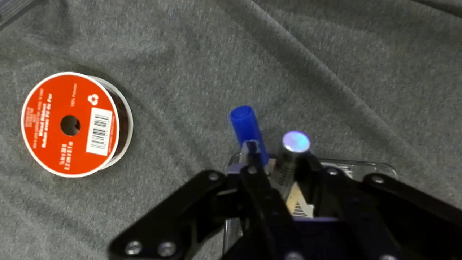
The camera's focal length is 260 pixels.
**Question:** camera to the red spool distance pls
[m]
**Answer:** 0.259 m.

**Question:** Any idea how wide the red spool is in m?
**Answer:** 0.106 m.

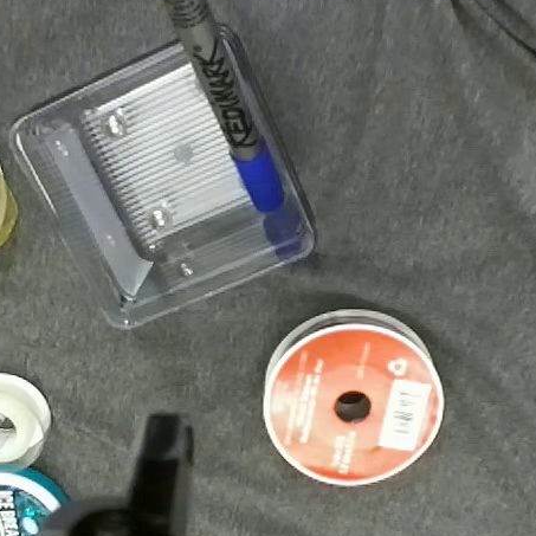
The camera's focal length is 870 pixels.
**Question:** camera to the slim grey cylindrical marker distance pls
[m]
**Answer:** 0.334 m.

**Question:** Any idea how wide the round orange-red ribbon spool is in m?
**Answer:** 0.103 m.

